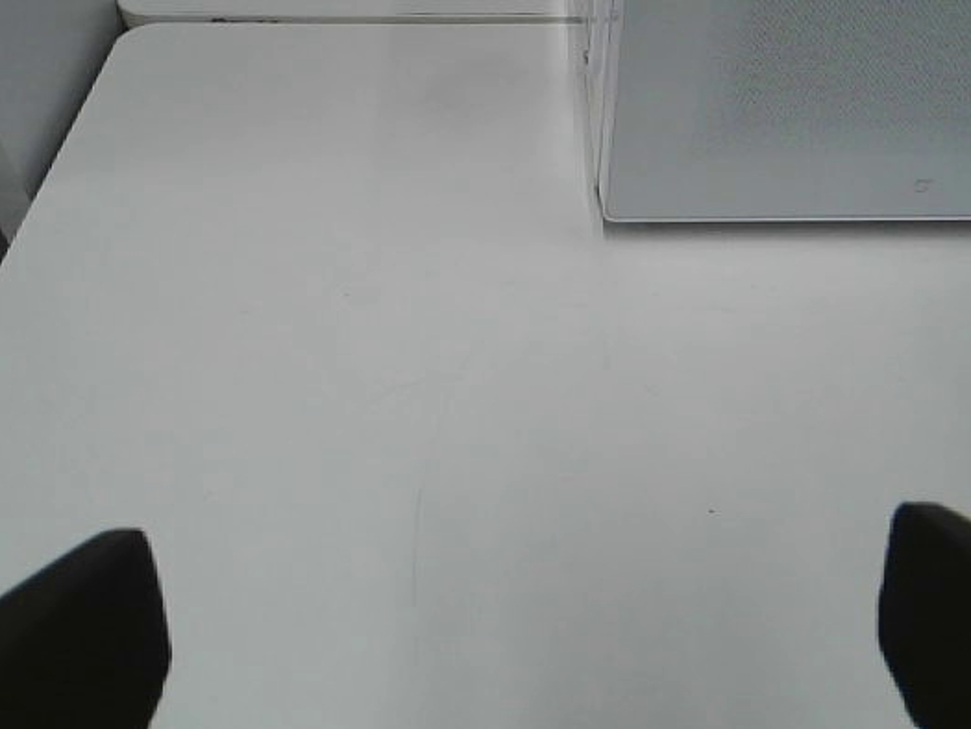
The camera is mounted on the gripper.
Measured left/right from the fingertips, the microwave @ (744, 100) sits 11.8 centimetres right.
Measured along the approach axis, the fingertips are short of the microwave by 39.1 centimetres.
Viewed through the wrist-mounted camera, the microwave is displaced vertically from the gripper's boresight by 4.3 centimetres up.
